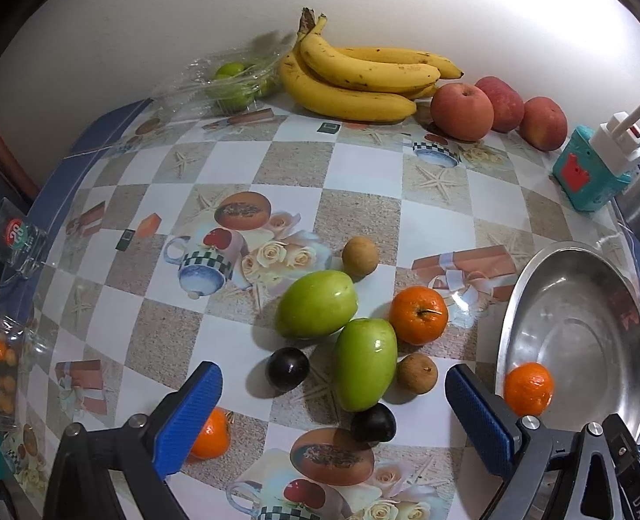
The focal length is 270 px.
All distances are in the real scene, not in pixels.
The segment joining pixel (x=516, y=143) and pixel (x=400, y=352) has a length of 12.6 inches.
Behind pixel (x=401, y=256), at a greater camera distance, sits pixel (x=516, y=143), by 2.7 inches.
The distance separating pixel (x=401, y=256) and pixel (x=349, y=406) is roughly 4.5 inches.
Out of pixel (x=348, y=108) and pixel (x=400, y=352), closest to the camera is pixel (x=400, y=352).
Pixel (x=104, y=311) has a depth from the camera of 7.6 inches.
